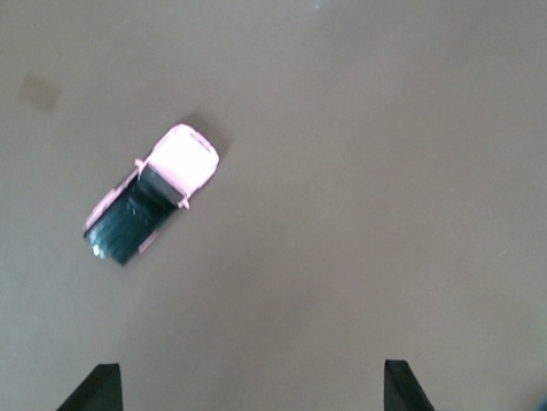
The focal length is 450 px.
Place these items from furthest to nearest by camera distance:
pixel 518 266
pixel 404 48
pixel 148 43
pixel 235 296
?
pixel 518 266
pixel 235 296
pixel 404 48
pixel 148 43

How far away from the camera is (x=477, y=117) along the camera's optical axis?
42.9 cm

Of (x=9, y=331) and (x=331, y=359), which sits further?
(x=331, y=359)

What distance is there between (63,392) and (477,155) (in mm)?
480

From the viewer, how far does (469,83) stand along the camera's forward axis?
419mm

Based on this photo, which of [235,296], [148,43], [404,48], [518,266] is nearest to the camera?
[148,43]

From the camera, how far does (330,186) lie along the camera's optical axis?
42.9 centimetres

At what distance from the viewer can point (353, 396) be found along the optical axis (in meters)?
0.499

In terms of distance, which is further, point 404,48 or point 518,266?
point 518,266

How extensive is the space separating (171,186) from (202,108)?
0.076 meters

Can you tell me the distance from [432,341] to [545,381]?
0.554ft

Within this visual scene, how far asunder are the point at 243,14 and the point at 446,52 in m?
0.190

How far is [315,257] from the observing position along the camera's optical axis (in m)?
0.447

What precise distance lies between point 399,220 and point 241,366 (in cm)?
22.5

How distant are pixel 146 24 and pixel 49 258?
0.228 meters

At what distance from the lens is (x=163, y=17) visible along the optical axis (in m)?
0.371

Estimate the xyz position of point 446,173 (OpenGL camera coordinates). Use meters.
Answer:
(0.174, 0.032, -0.441)

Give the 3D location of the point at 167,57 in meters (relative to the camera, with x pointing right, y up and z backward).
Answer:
(-0.090, 0.126, -0.380)

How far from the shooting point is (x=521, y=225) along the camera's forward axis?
1.536 ft

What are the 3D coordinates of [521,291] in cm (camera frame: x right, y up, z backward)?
(27.8, -9.6, -49.0)

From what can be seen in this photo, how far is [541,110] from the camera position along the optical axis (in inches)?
17.15

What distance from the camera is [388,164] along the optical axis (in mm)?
430

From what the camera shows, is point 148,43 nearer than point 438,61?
Yes
